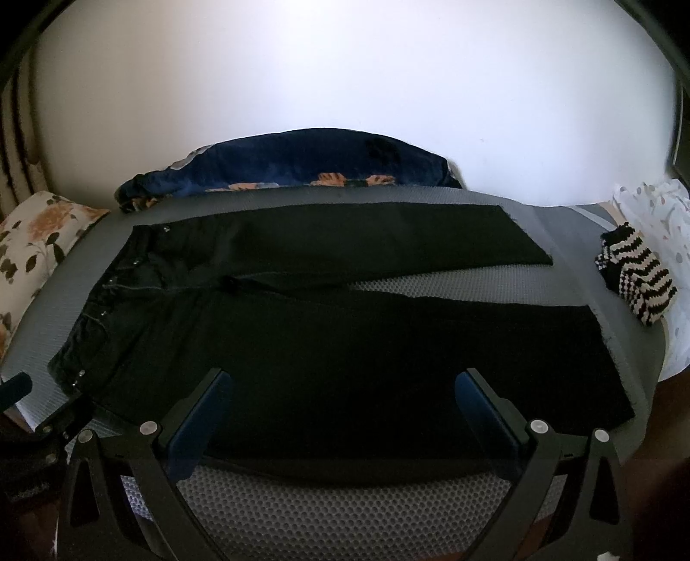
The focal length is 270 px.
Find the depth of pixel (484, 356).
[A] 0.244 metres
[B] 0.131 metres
[A] 0.244 metres

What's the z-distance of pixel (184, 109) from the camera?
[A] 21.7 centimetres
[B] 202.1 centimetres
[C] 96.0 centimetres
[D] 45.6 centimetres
[D] 45.6 centimetres

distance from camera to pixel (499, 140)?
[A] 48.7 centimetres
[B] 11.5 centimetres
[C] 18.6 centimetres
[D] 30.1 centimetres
[A] 48.7 centimetres

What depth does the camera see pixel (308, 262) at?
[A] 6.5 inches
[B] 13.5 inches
[B] 13.5 inches

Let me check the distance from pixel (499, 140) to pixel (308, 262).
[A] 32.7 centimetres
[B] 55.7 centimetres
[B] 55.7 centimetres

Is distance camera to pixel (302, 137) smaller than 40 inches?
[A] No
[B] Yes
[B] Yes

